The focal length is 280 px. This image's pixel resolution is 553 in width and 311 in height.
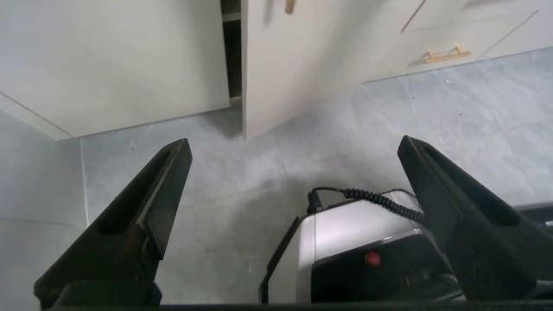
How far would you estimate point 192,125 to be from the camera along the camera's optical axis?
0.80m

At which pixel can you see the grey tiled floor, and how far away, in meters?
(216,180), 0.780 meters

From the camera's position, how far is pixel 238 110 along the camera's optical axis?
0.83 m

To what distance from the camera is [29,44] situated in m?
0.37

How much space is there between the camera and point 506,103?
0.95 m

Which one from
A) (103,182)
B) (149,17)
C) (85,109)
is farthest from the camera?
(103,182)

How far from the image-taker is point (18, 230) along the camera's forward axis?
48.6cm

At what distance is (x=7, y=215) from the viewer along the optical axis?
1.533ft

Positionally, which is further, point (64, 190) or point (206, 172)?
point (206, 172)

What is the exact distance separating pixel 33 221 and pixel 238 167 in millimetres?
458

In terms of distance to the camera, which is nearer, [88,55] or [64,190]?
[88,55]

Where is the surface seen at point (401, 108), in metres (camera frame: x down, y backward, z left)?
(-0.159, -0.916, -0.409)

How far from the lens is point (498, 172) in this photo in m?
0.86

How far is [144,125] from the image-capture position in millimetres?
751

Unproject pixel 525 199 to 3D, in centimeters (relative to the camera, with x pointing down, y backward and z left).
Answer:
(13.2, -83.3, -75.2)

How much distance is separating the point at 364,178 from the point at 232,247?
0.43m

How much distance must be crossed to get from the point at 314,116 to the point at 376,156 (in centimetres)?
22.8

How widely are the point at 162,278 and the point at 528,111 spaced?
126.0 cm
